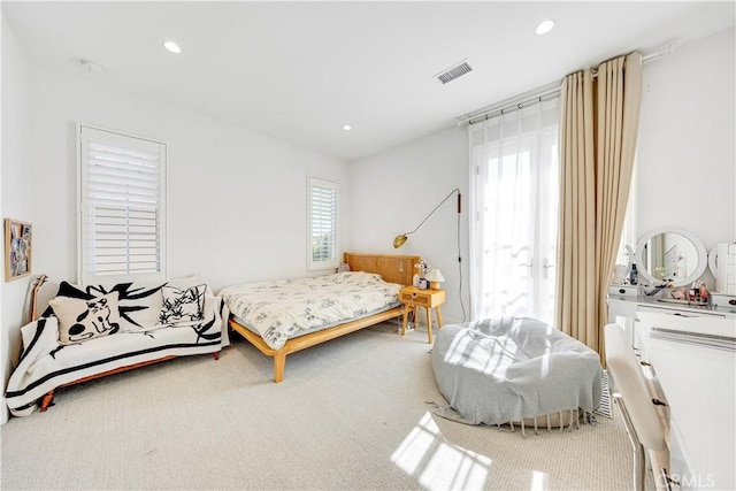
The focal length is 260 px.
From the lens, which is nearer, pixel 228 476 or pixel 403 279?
pixel 228 476

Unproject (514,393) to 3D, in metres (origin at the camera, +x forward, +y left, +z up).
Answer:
(1.67, -0.93, -0.94)

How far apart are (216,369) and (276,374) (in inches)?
26.7

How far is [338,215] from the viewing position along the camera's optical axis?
15.8 ft

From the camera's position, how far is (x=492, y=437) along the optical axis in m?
1.62

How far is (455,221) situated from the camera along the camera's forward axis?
3.49 metres

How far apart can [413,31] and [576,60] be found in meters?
1.47

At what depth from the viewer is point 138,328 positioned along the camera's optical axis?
2510mm

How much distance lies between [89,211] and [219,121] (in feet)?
5.58

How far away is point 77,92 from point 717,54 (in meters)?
5.40

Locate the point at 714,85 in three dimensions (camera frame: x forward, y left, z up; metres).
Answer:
(1.97, -2.60, 1.20)

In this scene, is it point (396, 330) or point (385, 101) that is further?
point (396, 330)

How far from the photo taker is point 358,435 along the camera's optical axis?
1.65 m

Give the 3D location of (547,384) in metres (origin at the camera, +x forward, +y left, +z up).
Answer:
(1.67, -1.14, -0.88)

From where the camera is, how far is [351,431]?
1680 millimetres

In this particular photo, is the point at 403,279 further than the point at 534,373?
Yes

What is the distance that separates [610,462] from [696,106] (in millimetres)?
2639

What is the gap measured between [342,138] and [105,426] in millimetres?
3764

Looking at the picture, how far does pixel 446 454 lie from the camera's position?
58.8 inches

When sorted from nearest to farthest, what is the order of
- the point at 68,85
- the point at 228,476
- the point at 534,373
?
the point at 228,476
the point at 534,373
the point at 68,85

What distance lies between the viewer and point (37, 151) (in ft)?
7.66

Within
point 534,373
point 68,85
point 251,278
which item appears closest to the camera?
point 534,373

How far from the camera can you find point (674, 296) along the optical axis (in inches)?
80.9
